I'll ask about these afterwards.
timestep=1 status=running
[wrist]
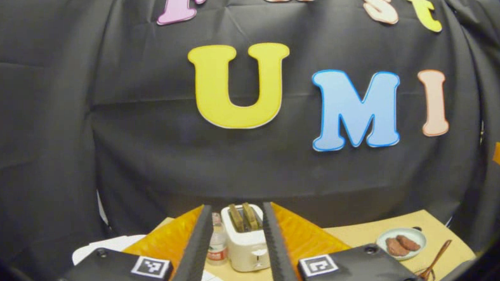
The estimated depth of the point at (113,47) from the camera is 27.3 inches.
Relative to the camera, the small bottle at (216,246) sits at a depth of 20.8 inches.
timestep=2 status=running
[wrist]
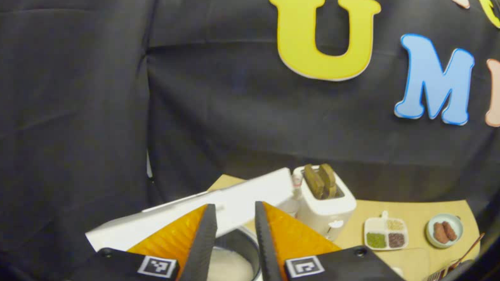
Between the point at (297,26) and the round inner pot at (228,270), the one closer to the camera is the round inner pot at (228,270).
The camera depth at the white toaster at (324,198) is 19.8 inches.
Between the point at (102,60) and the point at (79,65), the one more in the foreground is the point at (79,65).
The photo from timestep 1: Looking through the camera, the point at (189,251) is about 3.4 inches away.
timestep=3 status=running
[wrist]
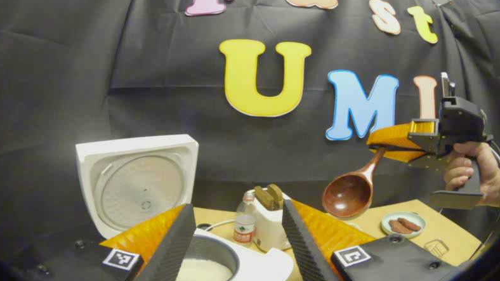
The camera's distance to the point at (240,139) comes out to 31.1 inches.
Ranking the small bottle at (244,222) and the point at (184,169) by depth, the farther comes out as the small bottle at (244,222).
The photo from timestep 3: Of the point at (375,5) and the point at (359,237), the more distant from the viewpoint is the point at (375,5).
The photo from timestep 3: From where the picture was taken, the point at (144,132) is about 30.5 inches away.
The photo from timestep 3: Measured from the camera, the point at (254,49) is 28.1 inches away.
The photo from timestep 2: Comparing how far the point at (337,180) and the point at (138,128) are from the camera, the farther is the point at (138,128).
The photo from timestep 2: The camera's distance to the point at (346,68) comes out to 21.1 inches.
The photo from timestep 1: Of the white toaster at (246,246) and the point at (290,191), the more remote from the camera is the point at (290,191).
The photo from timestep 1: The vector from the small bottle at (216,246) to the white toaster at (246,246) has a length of 4.4 inches.
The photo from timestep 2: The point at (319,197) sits 19.9 inches from the camera.
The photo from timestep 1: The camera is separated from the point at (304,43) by 24.8 inches.
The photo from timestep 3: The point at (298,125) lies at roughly 30.6 inches from the camera.
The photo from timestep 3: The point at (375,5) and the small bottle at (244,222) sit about 48.7 inches from each other.
